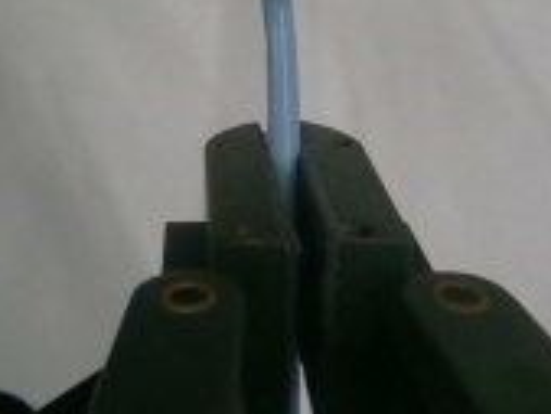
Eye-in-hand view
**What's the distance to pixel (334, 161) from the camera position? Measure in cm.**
9.7 cm

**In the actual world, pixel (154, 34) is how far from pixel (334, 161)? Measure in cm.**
17.2 cm

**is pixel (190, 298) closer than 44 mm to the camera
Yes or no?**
No

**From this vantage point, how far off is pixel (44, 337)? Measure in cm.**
21.8 cm

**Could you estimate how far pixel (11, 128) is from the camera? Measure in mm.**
240 mm

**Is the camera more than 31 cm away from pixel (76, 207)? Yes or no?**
No

